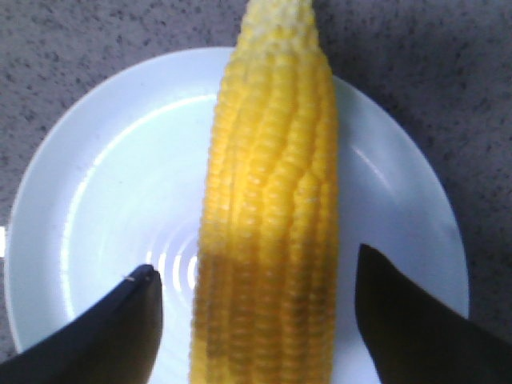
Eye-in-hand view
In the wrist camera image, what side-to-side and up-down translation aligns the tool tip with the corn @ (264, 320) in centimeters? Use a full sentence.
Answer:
Along its own axes, the gripper should go toward the corn by 0.0 cm right and 1.0 cm down.
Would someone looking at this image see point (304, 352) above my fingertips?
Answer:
No.
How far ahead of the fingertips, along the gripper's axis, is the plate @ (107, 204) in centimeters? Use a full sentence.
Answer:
Counting only the direction the gripper points, the plate is ahead of the jaw tips by 6.6 cm.
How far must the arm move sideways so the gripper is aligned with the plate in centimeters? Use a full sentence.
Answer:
The arm's lateral step to align the jaws with the plate is 6.9 cm left.
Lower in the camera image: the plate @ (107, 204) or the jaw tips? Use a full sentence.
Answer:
In the camera image, the jaw tips appear lower than the plate @ (107, 204).
